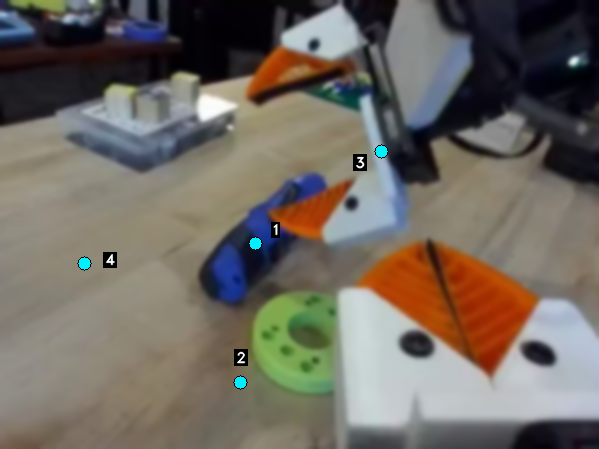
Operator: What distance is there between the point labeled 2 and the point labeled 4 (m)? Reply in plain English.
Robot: Measured in 3D, the distance from the point labeled 2 to the point labeled 4 is 0.176 metres.
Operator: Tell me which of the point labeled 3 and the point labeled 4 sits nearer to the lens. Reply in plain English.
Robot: Looking at the point labeled 3 and the point labeled 4, the camera sits closer to the point labeled 3.
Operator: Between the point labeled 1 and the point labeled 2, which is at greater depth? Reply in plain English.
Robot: Of the pair the point labeled 1 and the point labeled 2, the one farther out is the point labeled 1.
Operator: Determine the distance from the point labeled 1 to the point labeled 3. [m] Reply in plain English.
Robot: The direct distance between the point labeled 1 and the point labeled 3 works out to 0.153 metres.
